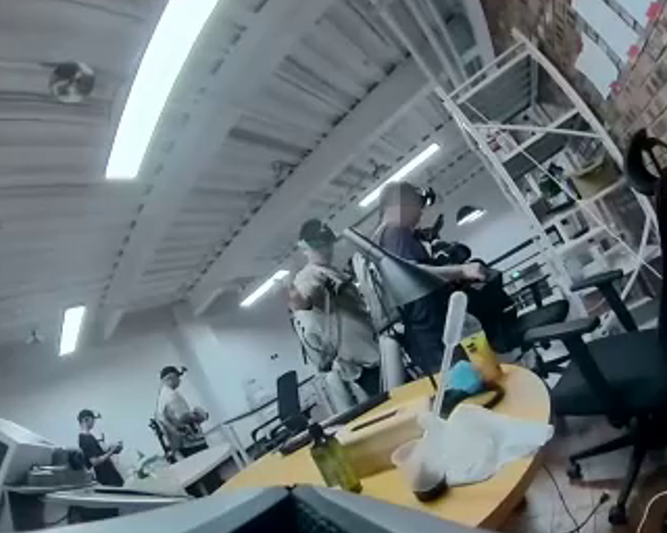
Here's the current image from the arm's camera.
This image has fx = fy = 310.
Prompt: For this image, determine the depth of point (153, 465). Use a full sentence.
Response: Point (153, 465) has a depth from the camera of 133cm.

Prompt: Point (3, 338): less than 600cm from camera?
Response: yes

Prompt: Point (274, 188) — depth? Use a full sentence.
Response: Measured from the camera, point (274, 188) is 397cm away.

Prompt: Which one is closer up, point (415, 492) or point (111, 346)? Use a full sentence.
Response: In this photo, of point (415, 492) and point (111, 346), the one closer to the camera is point (415, 492).

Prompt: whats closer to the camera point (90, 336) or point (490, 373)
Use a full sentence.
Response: Looking at point (90, 336) and point (490, 373), the camera sits closer to point (490, 373).

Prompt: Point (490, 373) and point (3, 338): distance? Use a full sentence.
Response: The direct distance between point (490, 373) and point (3, 338) works out to 504cm.

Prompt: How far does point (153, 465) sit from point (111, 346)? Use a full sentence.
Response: Measured in 3D, the distance from point (111, 346) to point (153, 465) is 343cm.

